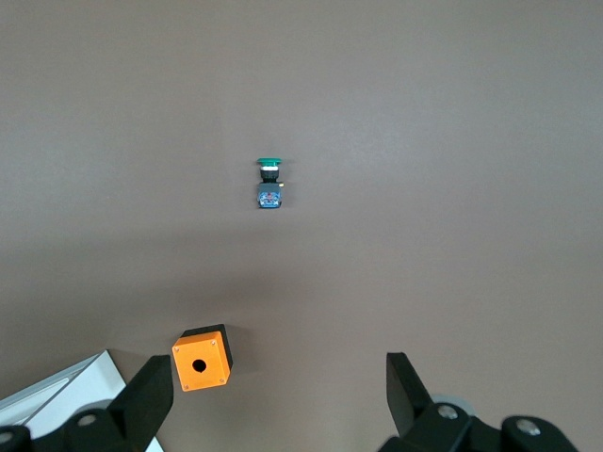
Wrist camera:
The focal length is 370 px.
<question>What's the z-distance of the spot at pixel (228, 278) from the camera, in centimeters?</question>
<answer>That's 62.1cm.</answer>
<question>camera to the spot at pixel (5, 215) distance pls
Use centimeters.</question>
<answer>It's about 60.4cm away.</answer>
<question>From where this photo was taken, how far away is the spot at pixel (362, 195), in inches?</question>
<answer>It's roughly 23.7in from the lens.</answer>
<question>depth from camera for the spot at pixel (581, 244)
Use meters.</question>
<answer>The spot at pixel (581, 244) sits about 0.615m away.</answer>
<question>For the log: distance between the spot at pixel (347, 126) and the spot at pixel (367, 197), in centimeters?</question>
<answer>About 11.9cm, straight-line.</answer>
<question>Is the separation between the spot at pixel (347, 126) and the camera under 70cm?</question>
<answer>Yes.</answer>
